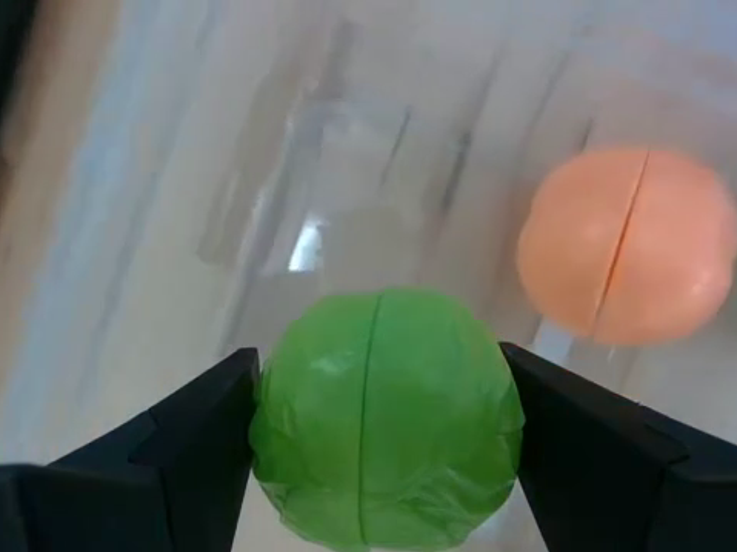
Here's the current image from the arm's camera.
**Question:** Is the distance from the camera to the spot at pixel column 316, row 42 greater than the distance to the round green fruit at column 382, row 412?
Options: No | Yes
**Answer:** Yes

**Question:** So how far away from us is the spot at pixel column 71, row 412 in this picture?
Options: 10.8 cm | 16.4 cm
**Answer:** 16.4 cm

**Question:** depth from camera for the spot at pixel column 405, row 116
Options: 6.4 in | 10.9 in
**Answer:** 6.4 in

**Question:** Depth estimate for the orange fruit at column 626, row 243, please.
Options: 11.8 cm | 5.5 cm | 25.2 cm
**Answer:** 11.8 cm

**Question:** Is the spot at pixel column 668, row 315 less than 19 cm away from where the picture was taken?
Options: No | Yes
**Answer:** Yes

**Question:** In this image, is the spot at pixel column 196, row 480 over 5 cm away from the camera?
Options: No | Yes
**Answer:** Yes

